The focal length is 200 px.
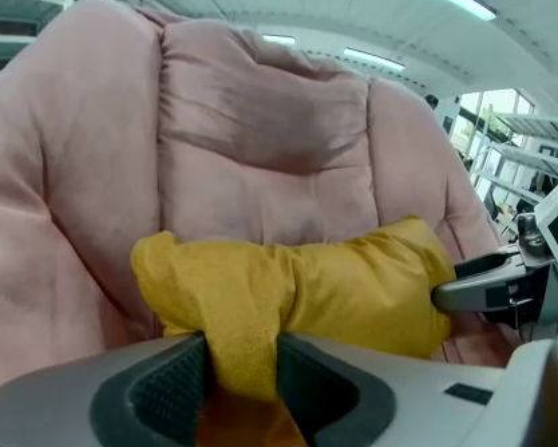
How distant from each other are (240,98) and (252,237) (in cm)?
17.2

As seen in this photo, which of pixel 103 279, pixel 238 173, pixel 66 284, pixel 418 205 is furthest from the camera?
pixel 418 205

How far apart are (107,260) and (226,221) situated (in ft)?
0.427

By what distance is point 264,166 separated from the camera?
28.0 cm

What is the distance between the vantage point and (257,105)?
0.233 metres

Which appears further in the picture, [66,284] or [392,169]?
[392,169]

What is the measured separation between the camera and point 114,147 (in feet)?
0.400

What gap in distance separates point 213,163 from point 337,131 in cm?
19.6

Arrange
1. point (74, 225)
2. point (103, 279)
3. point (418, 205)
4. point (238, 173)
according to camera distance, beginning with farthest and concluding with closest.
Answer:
point (418, 205)
point (238, 173)
point (103, 279)
point (74, 225)

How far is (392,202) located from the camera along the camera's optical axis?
33.5 cm

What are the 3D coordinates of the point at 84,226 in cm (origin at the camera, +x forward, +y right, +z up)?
(10.3, -13.4, -0.1)

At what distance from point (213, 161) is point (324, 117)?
17.3cm

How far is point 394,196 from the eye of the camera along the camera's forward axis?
1.097 feet

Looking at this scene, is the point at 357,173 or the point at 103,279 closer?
the point at 103,279

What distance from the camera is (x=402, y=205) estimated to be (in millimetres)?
325

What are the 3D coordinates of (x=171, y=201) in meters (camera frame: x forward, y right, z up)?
(0.196, -0.113, 0.025)

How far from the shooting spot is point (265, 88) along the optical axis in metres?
0.231

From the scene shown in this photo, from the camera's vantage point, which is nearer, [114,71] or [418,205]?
[114,71]

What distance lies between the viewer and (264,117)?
0.243 metres

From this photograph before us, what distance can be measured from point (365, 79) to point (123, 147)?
43.1cm

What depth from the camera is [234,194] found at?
23.5 centimetres

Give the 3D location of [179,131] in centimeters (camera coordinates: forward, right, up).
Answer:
(20.5, -11.0, 10.8)

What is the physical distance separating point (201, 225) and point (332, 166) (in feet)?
0.742
